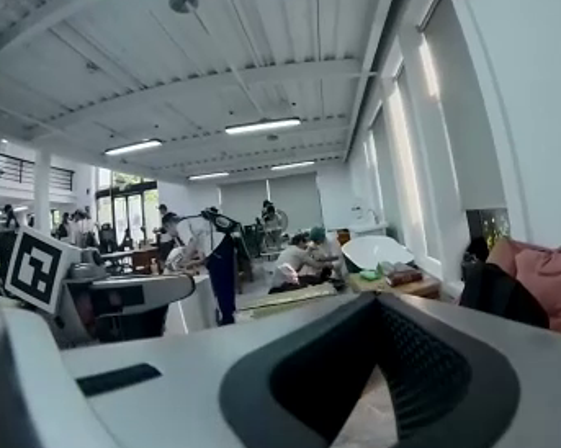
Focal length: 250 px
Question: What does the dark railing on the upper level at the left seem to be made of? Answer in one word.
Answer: Metal

Question: In this photo, does the spot at 499,293 lie less than 1 meter from the point the shot was taken from? Yes or no?
Answer: yes

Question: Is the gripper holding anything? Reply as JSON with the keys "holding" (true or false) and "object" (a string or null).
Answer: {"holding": false, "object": null}

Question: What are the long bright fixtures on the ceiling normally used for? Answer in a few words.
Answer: Lighting the room

Question: Quick check: how far is the surface at 197,319 from the spot at 499,293? Roughly is fine. Reply in plain English.
Answer: Straight-line distance, the surface at 197,319 to the spot at 499,293: 2.8 meters.

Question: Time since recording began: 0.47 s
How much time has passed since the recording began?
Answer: 0.47 s have passed since the recording began.

